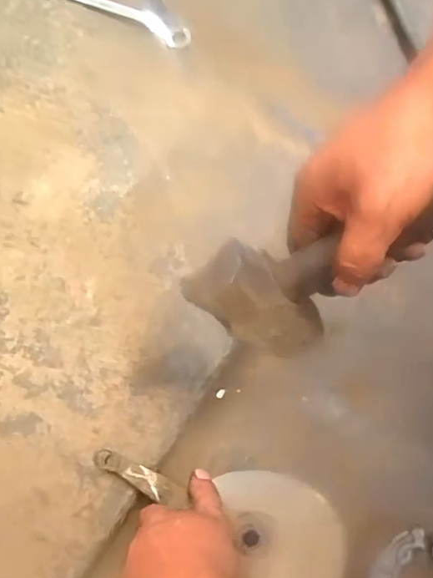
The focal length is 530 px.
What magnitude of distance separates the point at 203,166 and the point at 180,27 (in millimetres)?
250

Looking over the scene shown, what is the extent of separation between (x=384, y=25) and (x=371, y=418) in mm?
527

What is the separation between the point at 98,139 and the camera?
2.162 ft

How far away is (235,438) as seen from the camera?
1.737ft

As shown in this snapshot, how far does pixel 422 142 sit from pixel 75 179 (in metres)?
0.445

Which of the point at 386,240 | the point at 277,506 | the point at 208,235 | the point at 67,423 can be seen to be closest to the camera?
the point at 386,240

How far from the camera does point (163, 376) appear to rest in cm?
53.3

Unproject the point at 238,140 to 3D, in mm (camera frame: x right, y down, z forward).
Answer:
(30, -163, 639)

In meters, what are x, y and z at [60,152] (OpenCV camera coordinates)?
(-0.170, -0.147, 0.660)

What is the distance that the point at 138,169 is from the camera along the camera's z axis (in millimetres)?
632

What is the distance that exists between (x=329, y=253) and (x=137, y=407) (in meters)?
0.273

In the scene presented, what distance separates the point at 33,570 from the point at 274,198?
43.5cm

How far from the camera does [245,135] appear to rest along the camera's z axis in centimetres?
64.0

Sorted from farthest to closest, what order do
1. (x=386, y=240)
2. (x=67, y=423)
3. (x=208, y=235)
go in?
(x=208, y=235), (x=67, y=423), (x=386, y=240)

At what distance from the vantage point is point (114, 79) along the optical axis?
2.265 ft

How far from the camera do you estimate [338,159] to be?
304 millimetres

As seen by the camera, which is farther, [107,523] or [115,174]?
[115,174]

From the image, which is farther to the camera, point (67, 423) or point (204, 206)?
point (204, 206)

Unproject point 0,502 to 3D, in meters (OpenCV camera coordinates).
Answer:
(-0.196, 0.200, 0.500)

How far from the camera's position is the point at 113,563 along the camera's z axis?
0.478 metres

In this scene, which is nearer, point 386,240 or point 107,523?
point 386,240

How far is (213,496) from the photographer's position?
1.432ft

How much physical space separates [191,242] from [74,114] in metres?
0.221
